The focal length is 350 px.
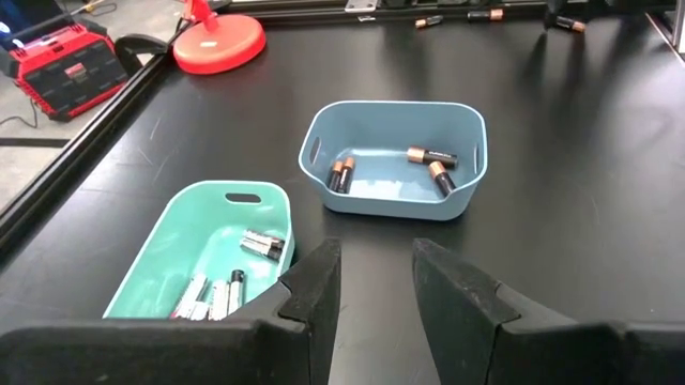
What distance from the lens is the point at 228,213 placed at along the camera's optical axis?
314 mm

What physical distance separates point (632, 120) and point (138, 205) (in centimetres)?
54.5

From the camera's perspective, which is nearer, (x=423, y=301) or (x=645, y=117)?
(x=423, y=301)

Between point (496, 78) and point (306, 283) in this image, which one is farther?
point (496, 78)

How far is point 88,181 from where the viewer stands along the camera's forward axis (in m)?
0.42

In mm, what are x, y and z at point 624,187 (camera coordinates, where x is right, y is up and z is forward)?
(257, 8, 316)

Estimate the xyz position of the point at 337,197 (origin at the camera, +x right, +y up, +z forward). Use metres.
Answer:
(-0.007, -0.001, 0.305)

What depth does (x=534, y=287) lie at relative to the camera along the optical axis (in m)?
0.27

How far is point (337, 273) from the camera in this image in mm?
89

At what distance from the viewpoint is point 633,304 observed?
0.25 meters

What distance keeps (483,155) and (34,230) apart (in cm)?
46.6

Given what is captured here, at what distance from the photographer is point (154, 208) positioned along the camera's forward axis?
373 millimetres

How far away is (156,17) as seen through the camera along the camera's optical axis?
128.95 inches

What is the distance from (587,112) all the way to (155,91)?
588 mm

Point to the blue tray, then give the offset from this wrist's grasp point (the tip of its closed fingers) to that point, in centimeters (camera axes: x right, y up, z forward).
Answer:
[396, 209], offset (3.5, 0.8, 19.5)

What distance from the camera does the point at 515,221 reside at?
307 mm

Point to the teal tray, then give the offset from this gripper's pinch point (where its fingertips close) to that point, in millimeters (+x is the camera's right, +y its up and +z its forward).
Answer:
(161, 266), offset (-158, -38, 168)

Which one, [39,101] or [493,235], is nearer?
[493,235]

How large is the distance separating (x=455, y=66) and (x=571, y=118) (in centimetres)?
16.4
